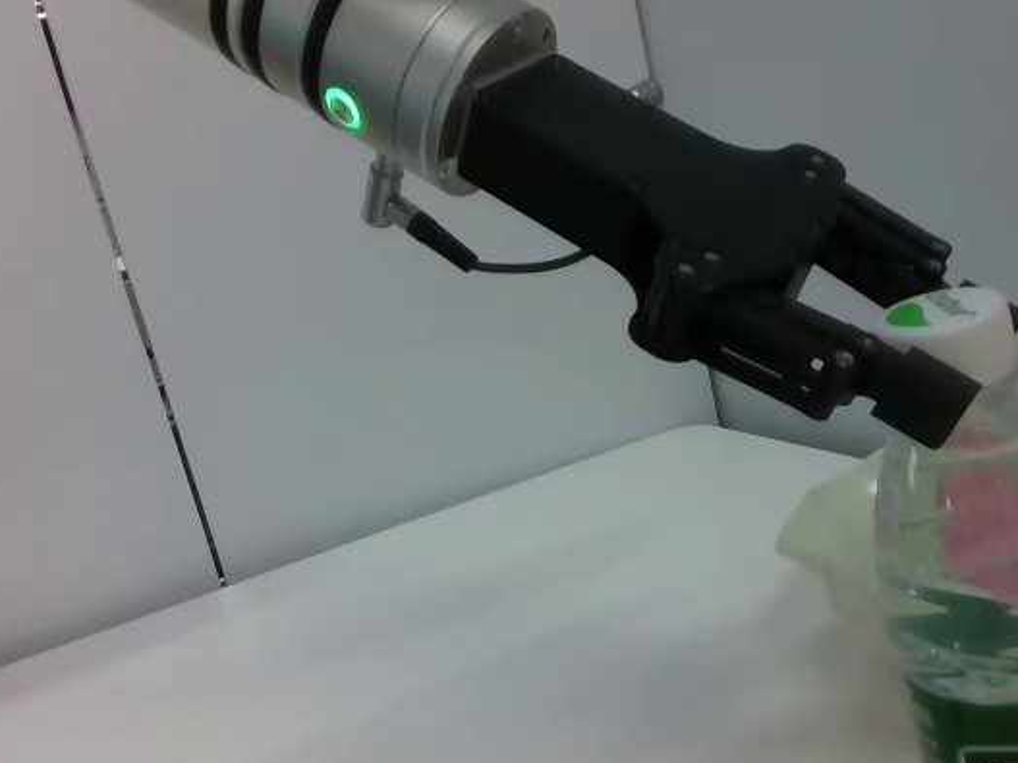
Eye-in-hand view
width (the cap at (x=959, y=325)): 3 cm.
depth to the bottle at (x=1001, y=586): 30 cm.
distance the bottle at (x=1001, y=586) to the cap at (x=959, y=325): 7 cm.
estimated depth of the cap at (x=959, y=325): 30 cm.
